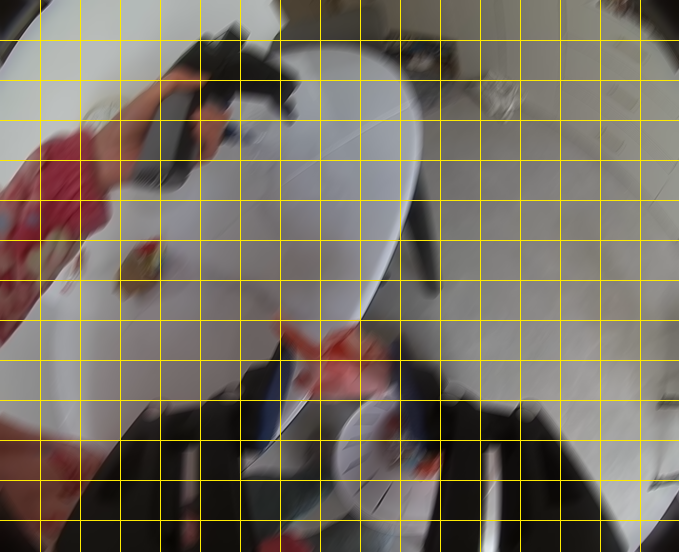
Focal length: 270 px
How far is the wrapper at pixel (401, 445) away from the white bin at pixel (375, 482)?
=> 117mm.
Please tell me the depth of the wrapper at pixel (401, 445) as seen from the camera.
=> 474mm.
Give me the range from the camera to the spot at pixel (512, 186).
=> 985mm.
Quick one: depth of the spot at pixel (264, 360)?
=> 221mm.
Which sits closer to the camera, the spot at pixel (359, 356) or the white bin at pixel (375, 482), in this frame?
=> The spot at pixel (359, 356).
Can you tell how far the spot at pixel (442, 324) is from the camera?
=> 876mm.
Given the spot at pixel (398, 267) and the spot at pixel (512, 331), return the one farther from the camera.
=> The spot at pixel (398, 267).
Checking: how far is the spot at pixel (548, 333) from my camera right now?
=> 715mm.
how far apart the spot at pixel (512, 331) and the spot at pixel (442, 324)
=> 262mm.
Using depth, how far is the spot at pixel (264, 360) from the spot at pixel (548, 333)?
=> 954mm.
